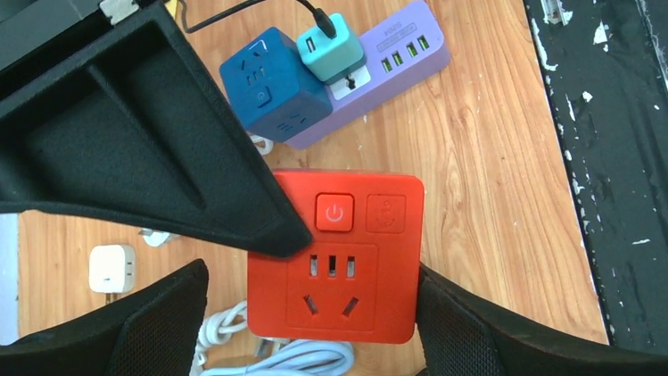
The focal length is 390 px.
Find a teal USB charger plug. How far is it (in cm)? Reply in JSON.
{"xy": [331, 54], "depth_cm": 28.4}
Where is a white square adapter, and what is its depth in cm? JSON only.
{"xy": [113, 256], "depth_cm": 45.7}
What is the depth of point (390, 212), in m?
0.12
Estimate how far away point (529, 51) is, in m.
0.29
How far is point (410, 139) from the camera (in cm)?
32.3
